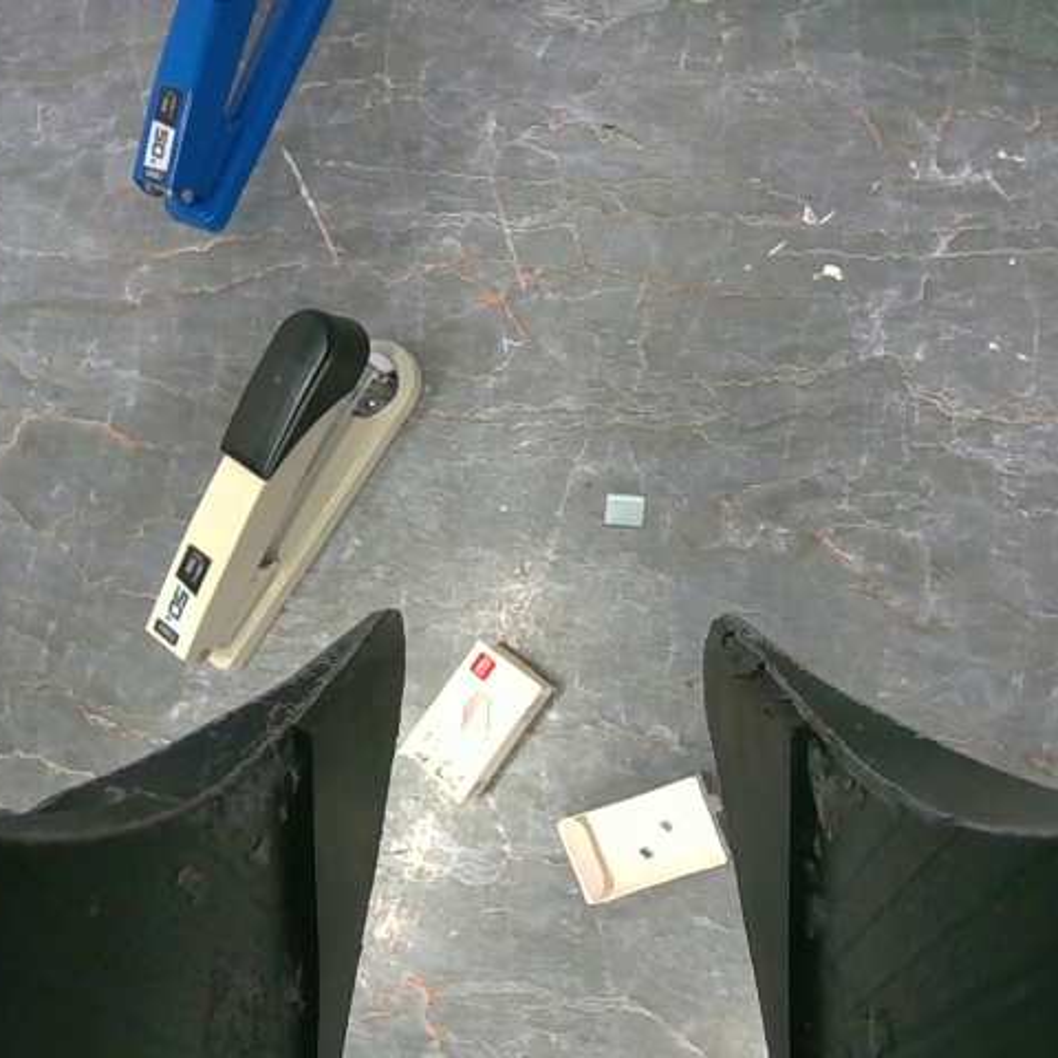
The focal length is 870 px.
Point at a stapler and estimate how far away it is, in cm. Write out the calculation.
Position in the image: (329, 397)
Opposite edges: (181, 655), (365, 332)
Size in the image = sqrt((365 - 181)^2 + (655 - 332)^2) = 372 px
Actual size ≈ 14.4 cm
Distance = focal length * actual size / size in the image = 870 * 14.4 / 372 = 33.7 cm
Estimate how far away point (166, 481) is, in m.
0.386
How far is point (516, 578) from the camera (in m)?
0.340
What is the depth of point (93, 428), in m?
0.400
